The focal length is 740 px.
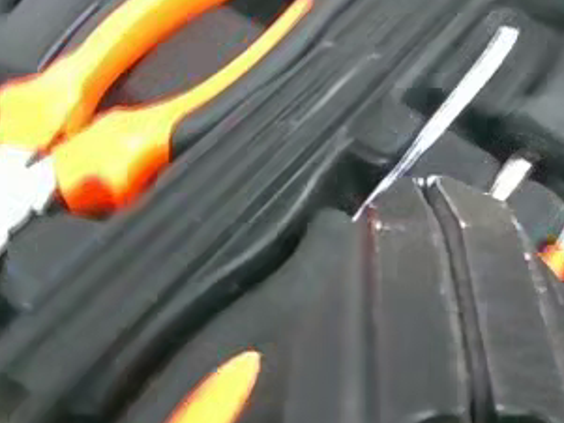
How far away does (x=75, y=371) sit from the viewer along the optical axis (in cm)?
14.6

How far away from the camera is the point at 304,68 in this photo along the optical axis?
19.1 cm

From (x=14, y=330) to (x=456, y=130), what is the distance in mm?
116

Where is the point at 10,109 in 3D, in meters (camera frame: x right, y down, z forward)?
(-0.064, -0.025, 0.183)

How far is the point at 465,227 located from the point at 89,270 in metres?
0.101

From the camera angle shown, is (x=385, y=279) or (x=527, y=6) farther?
(x=527, y=6)

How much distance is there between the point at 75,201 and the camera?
6.90 inches

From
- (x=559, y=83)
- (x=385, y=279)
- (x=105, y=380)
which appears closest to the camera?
(x=385, y=279)

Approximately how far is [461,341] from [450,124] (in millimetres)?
137

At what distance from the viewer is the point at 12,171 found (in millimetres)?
177

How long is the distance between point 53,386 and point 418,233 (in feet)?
0.308

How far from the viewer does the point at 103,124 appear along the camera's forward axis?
0.180 m

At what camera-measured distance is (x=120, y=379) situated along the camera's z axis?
5.94 inches

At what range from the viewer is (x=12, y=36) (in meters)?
0.204

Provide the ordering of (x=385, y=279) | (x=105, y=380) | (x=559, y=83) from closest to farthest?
1. (x=385, y=279)
2. (x=105, y=380)
3. (x=559, y=83)

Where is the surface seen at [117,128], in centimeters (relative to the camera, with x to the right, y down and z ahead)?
(-3.8, -2.0, 18.0)

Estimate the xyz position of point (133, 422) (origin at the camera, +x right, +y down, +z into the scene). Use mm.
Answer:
(-27, 39, 144)

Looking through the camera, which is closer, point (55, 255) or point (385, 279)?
point (385, 279)

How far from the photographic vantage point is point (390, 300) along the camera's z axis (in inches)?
2.65

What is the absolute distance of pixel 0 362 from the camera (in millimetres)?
146

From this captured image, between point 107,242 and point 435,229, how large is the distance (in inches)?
3.93

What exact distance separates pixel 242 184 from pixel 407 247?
0.102 meters
